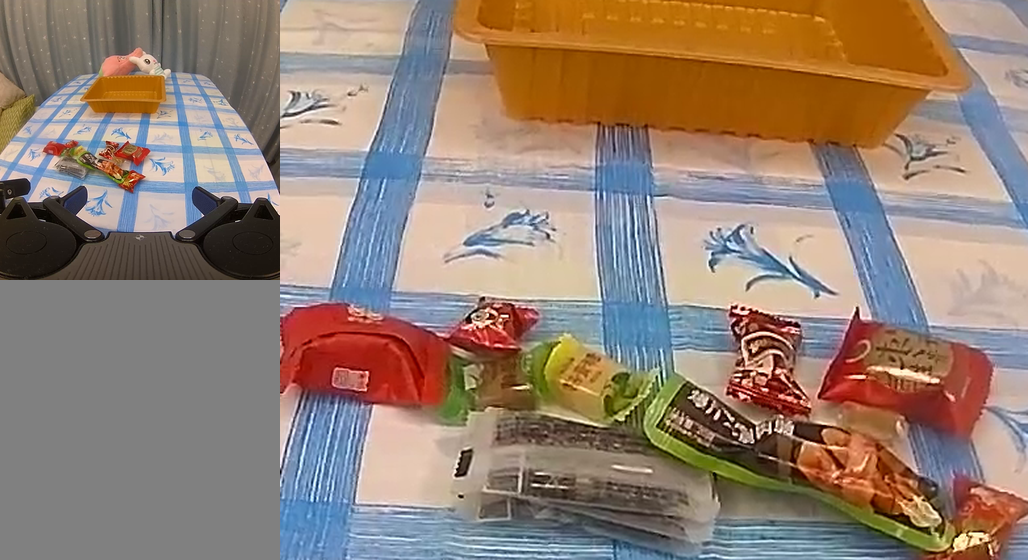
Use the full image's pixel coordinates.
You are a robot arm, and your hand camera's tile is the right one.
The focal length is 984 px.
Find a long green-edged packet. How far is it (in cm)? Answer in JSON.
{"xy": [803, 460], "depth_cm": 31.9}
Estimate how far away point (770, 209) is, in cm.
47.5
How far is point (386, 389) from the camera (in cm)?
35.3
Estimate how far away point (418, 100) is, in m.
0.523
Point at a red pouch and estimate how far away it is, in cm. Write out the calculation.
Position in the image: (359, 353)
Edges: (357, 401), (368, 311)
Size in pixels = sqrt((368 - 357)^2 + (401 - 311)^2) = 91 px
True size: about 3.3 cm
Distance from the camera = focal length * true size / size in pixels = 984 * 3.3 / 91 = 35.7 cm
